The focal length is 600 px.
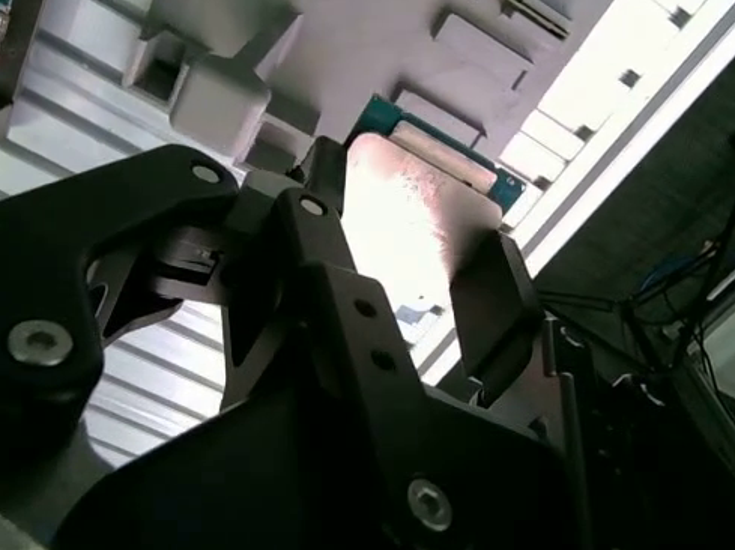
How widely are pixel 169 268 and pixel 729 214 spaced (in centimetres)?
146.1

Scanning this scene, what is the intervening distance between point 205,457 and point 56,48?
355 mm

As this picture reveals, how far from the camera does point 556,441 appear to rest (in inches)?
3.60

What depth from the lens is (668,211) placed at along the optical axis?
130.1cm

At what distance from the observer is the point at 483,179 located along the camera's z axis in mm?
148

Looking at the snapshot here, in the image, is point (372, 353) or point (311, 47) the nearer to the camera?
point (372, 353)

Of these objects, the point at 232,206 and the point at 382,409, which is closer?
the point at 382,409

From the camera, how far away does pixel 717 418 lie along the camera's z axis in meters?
1.083

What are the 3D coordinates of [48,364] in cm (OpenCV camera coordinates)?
(-3.5, 1.0, 6.5)

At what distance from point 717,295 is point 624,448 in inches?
48.45

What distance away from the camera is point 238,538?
0.062 metres

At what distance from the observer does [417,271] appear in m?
0.160

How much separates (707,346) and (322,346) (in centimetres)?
146.8

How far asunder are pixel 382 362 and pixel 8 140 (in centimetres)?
38.4

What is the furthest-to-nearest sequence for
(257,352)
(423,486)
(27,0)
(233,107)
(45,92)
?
(45,92) > (27,0) > (233,107) > (257,352) > (423,486)

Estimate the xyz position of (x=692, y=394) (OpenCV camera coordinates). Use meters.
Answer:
(0.593, 0.218, 1.088)

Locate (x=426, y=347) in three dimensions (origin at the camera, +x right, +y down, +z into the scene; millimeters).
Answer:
(45, 55, 458)

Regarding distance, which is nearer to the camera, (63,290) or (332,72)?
(63,290)

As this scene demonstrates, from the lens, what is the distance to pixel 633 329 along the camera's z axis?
1.278m

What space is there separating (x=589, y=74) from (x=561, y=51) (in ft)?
0.086

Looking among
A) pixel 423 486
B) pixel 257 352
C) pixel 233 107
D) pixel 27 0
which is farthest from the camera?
pixel 27 0

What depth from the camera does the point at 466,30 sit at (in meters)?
0.312

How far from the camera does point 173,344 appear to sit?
1.520 feet
